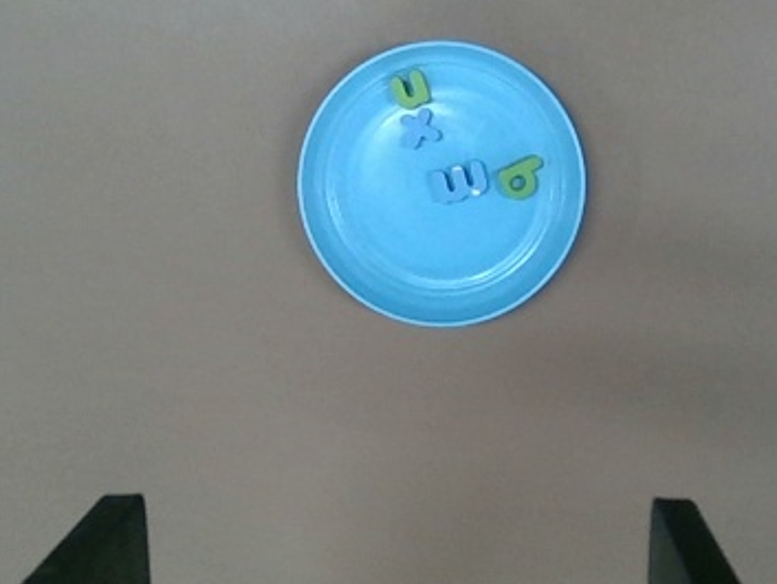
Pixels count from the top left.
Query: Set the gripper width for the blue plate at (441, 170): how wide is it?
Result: 200 mm.
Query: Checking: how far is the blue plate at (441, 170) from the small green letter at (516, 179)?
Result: 53 mm.
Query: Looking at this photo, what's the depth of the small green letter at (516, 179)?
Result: 606 mm.
